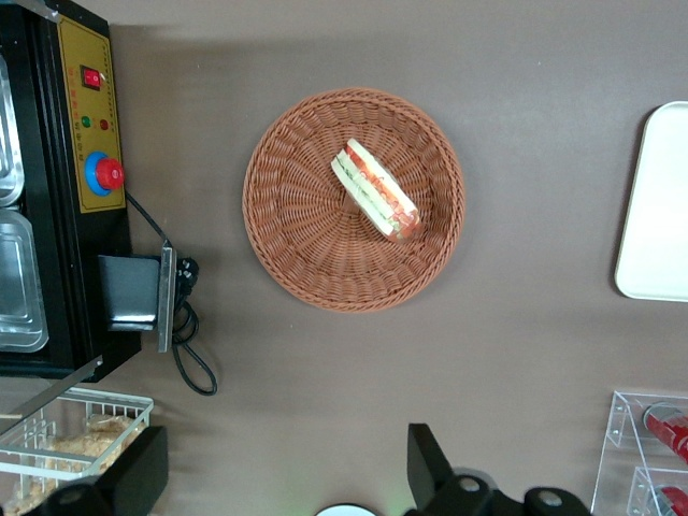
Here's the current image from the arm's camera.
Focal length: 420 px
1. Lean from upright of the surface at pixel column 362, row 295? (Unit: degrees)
36 degrees
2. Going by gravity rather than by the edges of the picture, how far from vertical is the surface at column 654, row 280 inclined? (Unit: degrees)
89 degrees
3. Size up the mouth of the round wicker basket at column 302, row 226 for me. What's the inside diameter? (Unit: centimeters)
27.3 centimeters
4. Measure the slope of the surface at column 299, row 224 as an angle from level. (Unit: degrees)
1 degree
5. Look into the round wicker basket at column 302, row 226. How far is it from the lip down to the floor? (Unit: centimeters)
4.4 centimeters
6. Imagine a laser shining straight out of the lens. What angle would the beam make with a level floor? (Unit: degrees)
77 degrees
